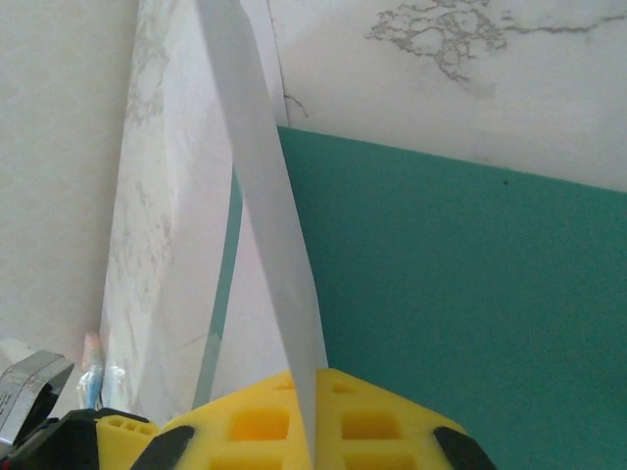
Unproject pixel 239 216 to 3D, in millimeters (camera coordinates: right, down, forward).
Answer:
(-48, -14, 253)

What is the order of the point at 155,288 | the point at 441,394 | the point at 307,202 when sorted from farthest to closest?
the point at 155,288 → the point at 307,202 → the point at 441,394

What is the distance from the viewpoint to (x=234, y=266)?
25.5 cm

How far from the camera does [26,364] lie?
0.760ft

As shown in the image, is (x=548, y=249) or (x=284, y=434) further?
(x=548, y=249)

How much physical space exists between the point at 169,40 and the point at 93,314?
535 millimetres

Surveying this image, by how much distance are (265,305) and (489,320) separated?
13.4 centimetres

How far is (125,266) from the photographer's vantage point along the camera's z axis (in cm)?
53.6

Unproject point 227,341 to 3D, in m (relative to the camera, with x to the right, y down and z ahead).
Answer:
(-0.057, 0.069, 0.257)

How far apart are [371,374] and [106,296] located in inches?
24.86

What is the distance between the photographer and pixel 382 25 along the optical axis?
0.157 m

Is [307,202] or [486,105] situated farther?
[307,202]

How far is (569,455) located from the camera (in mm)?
95

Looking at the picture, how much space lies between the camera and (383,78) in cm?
15.5

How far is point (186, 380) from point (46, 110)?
50.9 centimetres

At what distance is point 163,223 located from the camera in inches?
15.70

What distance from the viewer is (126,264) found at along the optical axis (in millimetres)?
530

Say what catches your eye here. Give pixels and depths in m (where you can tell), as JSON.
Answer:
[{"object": "teal folder", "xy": [470, 295], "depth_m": 0.119}, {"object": "sheet", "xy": [259, 196]}]
